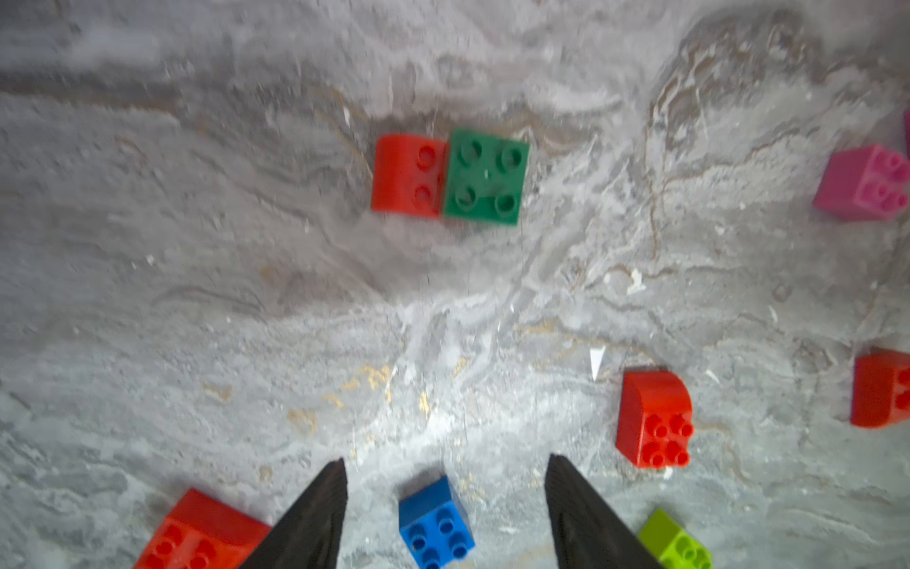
**Question:** If the small red lego brick near (x=655, y=429) were pushed directly away from the centre of the photo, which way would it move in the image, right or left?
A. right
B. left
**Answer:** A. right

**Question:** Which way should the small red lego brick near (x=655, y=429) slide to get closer to the centre of the photo, left or right?
A. right
B. left
**Answer:** B. left

